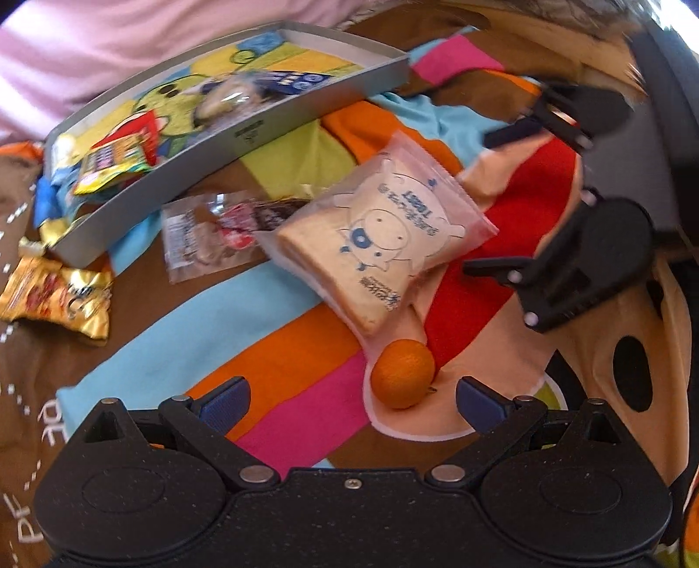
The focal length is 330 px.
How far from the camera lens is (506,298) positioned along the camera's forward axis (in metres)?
0.195

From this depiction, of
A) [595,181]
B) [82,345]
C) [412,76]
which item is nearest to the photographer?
[595,181]

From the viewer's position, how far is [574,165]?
20.2 centimetres

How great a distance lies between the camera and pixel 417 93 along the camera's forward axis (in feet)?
0.926

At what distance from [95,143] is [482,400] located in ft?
1.368

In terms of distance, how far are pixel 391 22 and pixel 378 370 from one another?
416 millimetres

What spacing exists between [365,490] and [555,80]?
0.462 m

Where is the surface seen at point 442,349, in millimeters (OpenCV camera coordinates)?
(51, 27, 181)

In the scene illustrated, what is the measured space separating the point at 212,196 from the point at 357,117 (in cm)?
14.2

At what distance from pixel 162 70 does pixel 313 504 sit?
463 mm

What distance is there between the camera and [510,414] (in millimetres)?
89

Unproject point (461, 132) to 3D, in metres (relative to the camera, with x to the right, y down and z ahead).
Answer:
(0.096, -0.150, 0.251)

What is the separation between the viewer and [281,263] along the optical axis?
0.615ft

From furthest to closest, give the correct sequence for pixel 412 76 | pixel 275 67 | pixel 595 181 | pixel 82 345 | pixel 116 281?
pixel 275 67 → pixel 412 76 → pixel 116 281 → pixel 82 345 → pixel 595 181

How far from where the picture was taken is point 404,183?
0.667ft

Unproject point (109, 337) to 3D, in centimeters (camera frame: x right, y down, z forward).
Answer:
(-15.5, 2.2, 16.5)

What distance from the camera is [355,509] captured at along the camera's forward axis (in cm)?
4.9

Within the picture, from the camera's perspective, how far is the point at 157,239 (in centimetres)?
20.3

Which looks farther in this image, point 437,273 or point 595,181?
point 437,273

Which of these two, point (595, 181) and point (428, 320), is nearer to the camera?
point (595, 181)

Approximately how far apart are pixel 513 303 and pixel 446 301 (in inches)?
1.74

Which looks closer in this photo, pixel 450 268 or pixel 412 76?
pixel 450 268

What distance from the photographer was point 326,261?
0.179 metres
